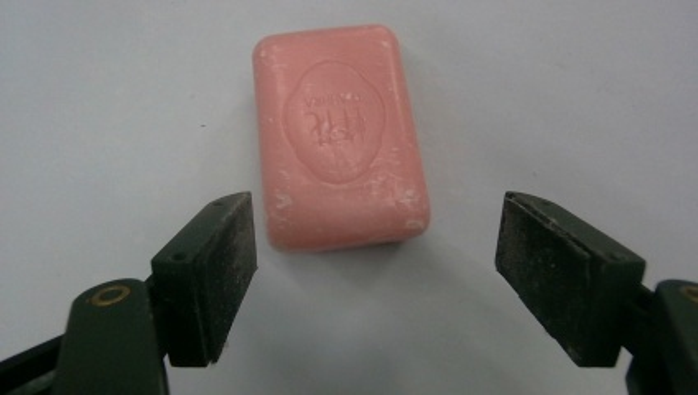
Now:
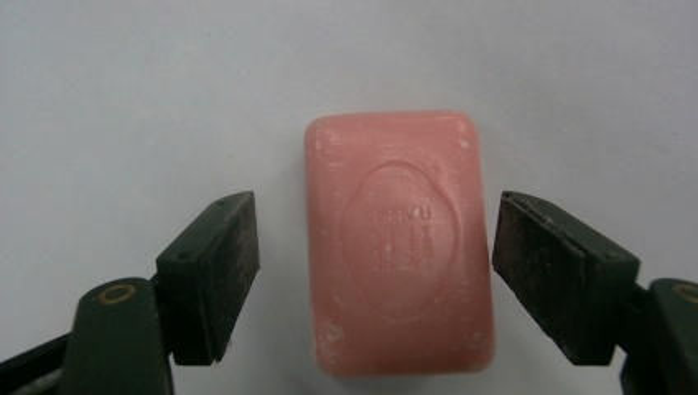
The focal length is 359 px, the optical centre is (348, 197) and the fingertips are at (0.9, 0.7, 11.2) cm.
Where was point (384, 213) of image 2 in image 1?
[321, 99]
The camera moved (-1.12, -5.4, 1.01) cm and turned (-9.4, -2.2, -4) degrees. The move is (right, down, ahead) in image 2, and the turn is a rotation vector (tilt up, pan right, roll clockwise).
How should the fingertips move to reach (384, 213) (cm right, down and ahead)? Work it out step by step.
Match in image 1: (321, 99)
Lens distortion: small
Without the rotation = (321, 99) rotated by (9.4, 2.2, 4) degrees = (343, 31)
Parallax in y = 31 − 213 = -182 px
Pixels from centre = 31 − 197 = -166 px
Depth = (focal length × move down − pixels from centre × move ahead) / parallax = (359 × (-5.4) − (-166) × 1.01) / (-182) = (-1938.6 − (-167.66)) / (-182) = -1770.94 / (-182) = 9.7 cm
Right of the camera = (x − centre x) × depth / focal length = (384 − 348) × 9.7 / 359 = 1.0 cm
Down from the camera = (y − centre y) × depth / focal length = (213 − 197) × 9.7 / 359 = 0.4 cm
Offset = (right, down, depth) − fingertips = (1.0, 0.4, 9.7) − (0.9, 0.7, 11.2) = (0.1, -0.3, -1.5) cm
Between the fingers? yes
